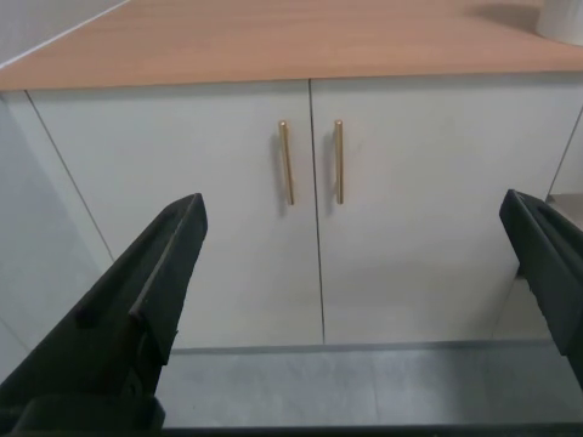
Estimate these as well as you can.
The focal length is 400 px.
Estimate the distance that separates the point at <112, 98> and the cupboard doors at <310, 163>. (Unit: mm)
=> 273
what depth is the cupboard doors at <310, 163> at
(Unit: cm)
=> 59.1
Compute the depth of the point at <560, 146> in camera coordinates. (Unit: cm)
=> 55.4
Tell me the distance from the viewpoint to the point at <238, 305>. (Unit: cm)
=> 82.6
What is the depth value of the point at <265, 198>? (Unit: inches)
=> 25.1
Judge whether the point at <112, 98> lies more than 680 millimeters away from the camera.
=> No
